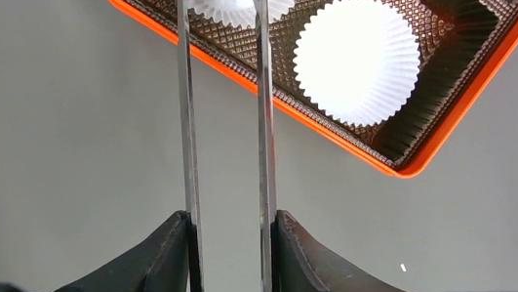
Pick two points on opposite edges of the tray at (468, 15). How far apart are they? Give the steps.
Actual size ≈ 12.5 cm
Edge pixels: (273, 57), (506, 57)
Size in pixels = 506 - 273 = 233 px
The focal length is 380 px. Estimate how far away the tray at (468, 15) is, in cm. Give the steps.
Depth = focal length · actual size / size in pixels = 380 · 12.5 / 233 = 20.4 cm
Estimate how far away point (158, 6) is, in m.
0.20
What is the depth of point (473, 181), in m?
0.29
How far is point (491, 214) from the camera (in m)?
0.30
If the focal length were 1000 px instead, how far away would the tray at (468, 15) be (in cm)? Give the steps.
Depth = focal length · actual size / size in pixels = 1000 · 12.5 / 233 = 53.6 cm
